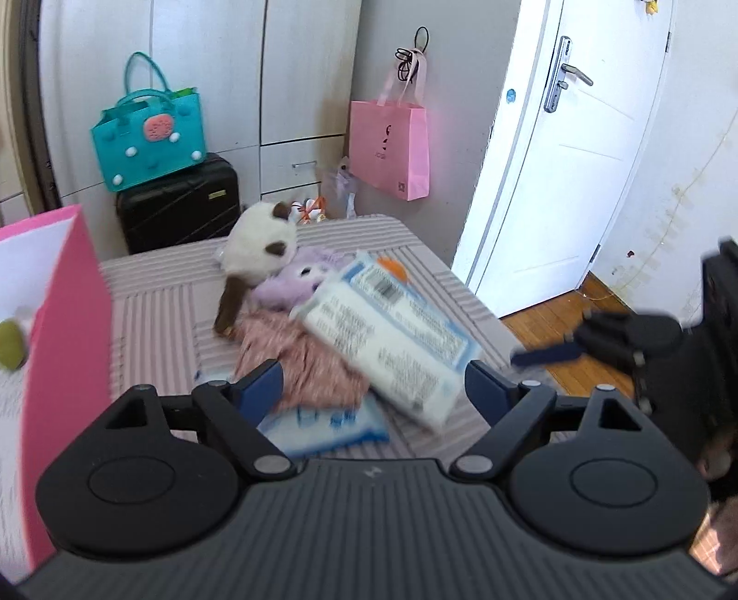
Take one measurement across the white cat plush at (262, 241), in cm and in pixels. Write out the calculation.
Physical size ~ 11.1 cm
Edges: (219, 300), (291, 203)
Apparent size = sqrt((291 - 219)**2 + (300 - 203)**2) = 121 px
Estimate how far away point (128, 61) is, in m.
0.611
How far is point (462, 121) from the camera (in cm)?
76.2
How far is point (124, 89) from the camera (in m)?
0.656
